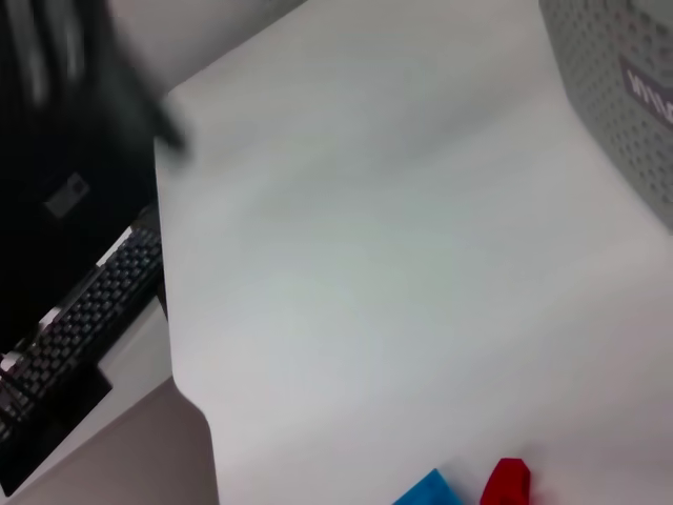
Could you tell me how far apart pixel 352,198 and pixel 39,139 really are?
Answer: roughly 40 cm
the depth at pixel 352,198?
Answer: roughly 46 cm
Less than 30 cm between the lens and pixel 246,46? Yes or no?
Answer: no
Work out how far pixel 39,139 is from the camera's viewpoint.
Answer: roughly 68 cm
